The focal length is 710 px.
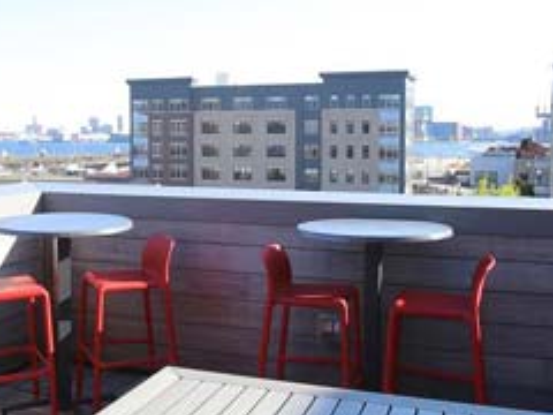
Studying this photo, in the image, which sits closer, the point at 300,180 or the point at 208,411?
the point at 208,411

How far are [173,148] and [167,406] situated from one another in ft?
180

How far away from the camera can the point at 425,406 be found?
1.80 meters

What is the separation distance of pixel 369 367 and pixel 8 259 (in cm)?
216

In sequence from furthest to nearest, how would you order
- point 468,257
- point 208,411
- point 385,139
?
point 385,139, point 468,257, point 208,411

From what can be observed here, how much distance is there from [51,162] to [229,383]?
53697 mm

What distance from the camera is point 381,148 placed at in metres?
53.0

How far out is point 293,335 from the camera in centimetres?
397

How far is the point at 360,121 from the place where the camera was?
174 feet

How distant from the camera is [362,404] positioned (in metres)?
1.80

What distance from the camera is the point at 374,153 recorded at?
174 ft

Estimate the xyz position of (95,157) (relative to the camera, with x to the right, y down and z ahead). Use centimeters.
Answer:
(-1601, -438, 6145)

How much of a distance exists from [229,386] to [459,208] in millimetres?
2029

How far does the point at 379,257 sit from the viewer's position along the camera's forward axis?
3.36m

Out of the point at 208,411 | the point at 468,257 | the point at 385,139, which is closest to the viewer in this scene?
the point at 208,411

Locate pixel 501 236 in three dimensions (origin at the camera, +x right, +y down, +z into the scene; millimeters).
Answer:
(1081, 134, 3599)

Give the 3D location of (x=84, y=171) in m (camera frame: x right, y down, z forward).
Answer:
(-12.98, -2.41, 46.85)

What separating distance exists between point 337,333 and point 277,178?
50.2 meters

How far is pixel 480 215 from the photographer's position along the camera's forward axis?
358 centimetres

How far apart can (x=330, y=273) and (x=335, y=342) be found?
0.37 metres

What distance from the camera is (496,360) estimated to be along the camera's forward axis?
144 inches

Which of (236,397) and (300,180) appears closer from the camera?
(236,397)

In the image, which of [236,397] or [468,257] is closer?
[236,397]
